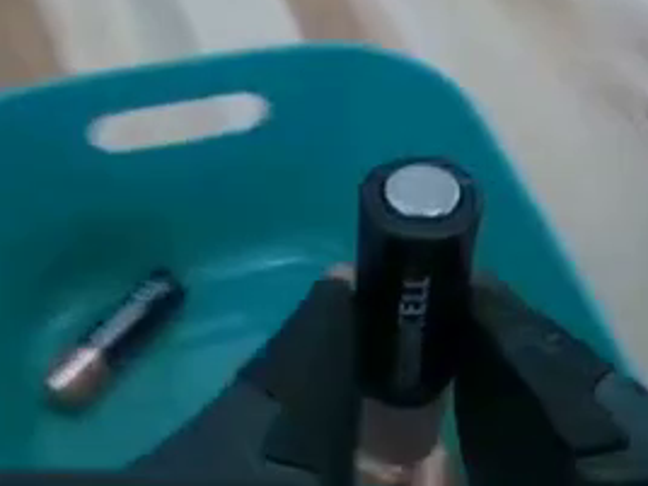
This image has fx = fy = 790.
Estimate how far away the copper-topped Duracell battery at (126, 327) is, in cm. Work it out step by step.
Real size ≈ 4.8 cm
Edges: (53, 400), (175, 279)
Size in the image = √((175 - 53)² + (400 - 279)²) = 172 px
Distance = focal length × real size / size in the image = 790 × 4.8 / 172 = 22.0 cm
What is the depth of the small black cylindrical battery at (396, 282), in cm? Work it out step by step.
Real size ≈ 1.3 cm
Edges: (355, 281), (469, 285)
Size in the image = √((469 - 355)² + (285 - 281)²) = 114 px
Distance = focal length × real size / size in the image = 790 × 1.3 / 114 = 9.0 cm
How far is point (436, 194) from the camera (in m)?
0.090
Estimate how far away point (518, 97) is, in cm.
32.2
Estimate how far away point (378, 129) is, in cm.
22.5
